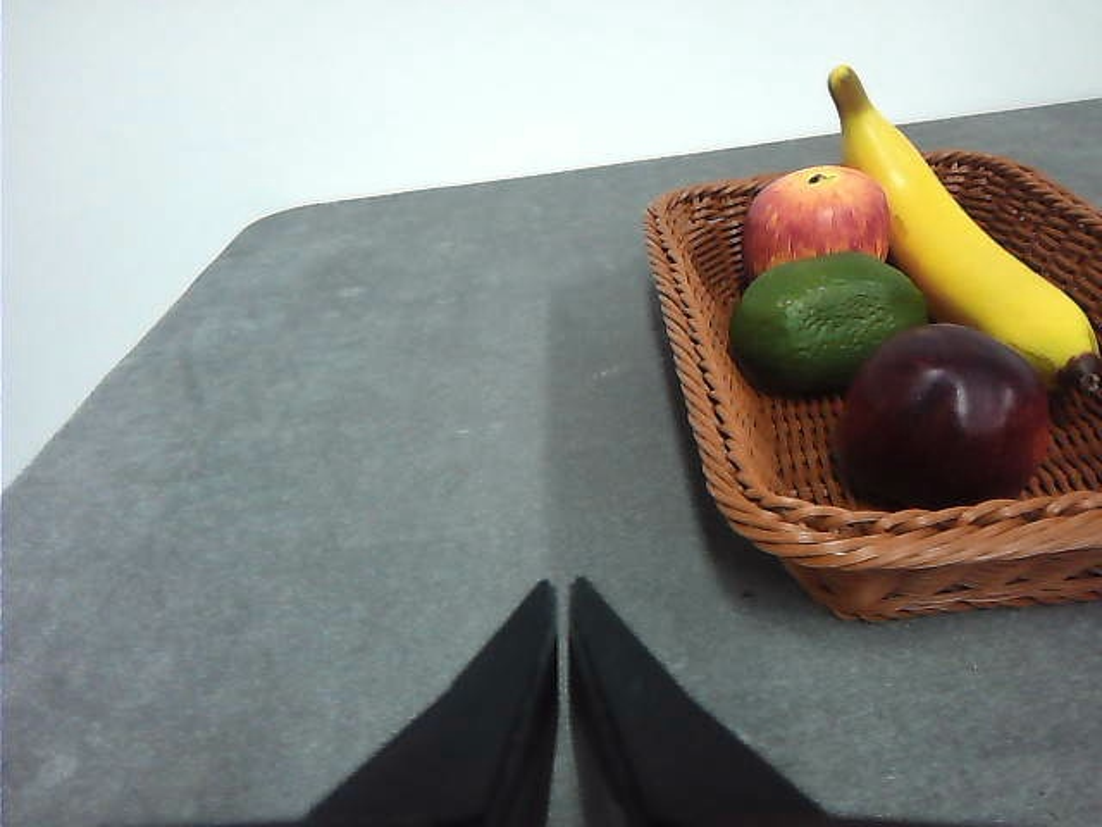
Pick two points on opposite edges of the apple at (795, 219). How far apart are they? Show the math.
Real span ≈ 6.5 cm
Edge pixels: (744, 225), (887, 209)
Apparent span = √((887 − 744)² + (225 − 209)²) = 144 px
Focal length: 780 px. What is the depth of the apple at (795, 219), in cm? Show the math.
Distance = focal length × real span ÷ apparent span = 780 × 6.5 ÷ 144 = 35.2 cm
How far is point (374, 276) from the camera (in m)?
0.551
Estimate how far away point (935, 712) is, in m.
0.224
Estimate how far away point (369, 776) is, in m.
0.074
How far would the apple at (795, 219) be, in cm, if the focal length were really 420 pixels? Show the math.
Distance = focal length × real span ÷ apparent span = 420 × 6.5 ÷ 144 = 19.0 cm
